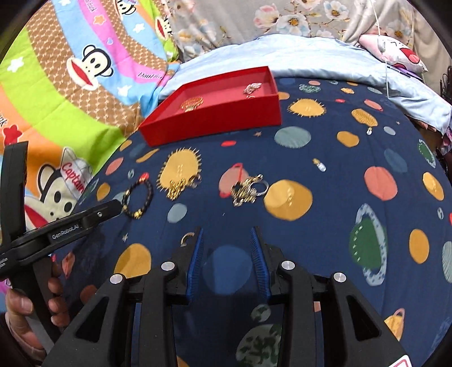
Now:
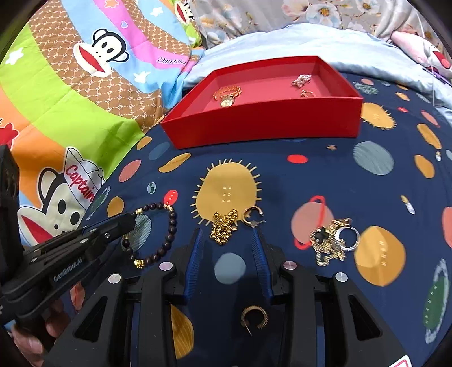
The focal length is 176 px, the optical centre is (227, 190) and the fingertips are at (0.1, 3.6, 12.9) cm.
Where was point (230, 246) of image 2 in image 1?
[178, 200]
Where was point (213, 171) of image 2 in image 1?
[172, 157]
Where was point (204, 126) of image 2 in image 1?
[171, 128]
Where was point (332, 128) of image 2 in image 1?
[261, 120]
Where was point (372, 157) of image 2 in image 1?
[290, 137]
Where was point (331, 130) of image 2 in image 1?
[261, 122]
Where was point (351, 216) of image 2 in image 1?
[263, 174]
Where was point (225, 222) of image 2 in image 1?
[176, 187]
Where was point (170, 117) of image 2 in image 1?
[146, 122]
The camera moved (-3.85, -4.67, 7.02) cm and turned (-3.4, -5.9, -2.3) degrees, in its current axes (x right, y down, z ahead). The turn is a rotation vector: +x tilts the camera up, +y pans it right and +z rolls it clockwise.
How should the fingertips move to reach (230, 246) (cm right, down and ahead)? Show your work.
Same point in image 1: (178, 200)
Lens distortion: small
With the camera's turn undone = (178, 200) rotated by (3.4, 5.9, 2.3) degrees = (197, 188)
Shift in y = 188 − 246 = -58 px
Pixels from centre = 188 − 190 = -2 px
Depth = (focal length × move down − pixels from centre × move ahead) ÷ shift = (176 × (-4.67) − (-2) × 7.02) ÷ (-58) = (-821.92 − (-14.04)) ÷ (-58) = -807.88 ÷ (-58) = 13.9 cm
Right of the camera ≈ 0.3 cm
Down from the camera ≈ 4.7 cm
Offset = (right, down, depth) − fingertips = (0.3, 4.7, 13.9) − (0.1, 3.6, 12.9) = (0.2, 1.1, 1.0) cm
Would the fingertips close on that exact spot? maybe
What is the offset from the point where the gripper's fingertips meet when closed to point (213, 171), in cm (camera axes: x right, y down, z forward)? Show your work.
Same point in image 1: (172, 157)
Lens distortion: too large to triangulate
Depth by eye ≈ 17.8 cm
Right of the camera = (x − centre x) × depth ÷ focal length = (213 − 227) × 17.8 ÷ 176 = -1.4 cm
Down from the camera = (y − centre y) × depth ÷ focal length = (171 − 190) × 17.8 ÷ 176 = -1.9 cm
Offset = (right, down, depth) − fingertips = (-1.4, -1.9, 17.8) − (0.1, 3.6, 12.9) = (-1.5, -5.5, 4.9) cm
Would the fingertips close on that exact spot? no
